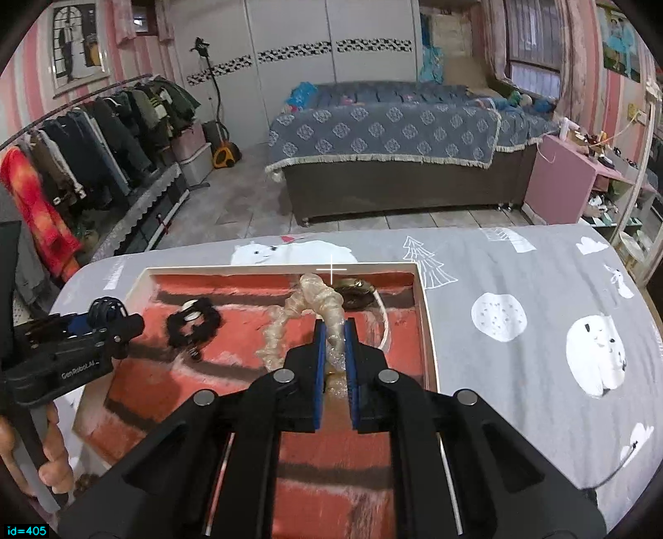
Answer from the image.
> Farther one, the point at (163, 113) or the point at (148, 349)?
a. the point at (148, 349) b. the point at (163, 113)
b
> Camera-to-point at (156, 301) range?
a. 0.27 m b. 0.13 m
a
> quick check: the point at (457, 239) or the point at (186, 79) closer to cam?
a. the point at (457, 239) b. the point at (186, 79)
a
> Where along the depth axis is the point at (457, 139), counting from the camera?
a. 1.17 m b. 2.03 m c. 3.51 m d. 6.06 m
a
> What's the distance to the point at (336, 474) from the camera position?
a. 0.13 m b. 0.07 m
a
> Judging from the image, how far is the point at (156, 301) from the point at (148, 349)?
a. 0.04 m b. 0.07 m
b
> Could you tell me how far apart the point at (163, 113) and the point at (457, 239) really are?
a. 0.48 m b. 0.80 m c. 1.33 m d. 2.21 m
d
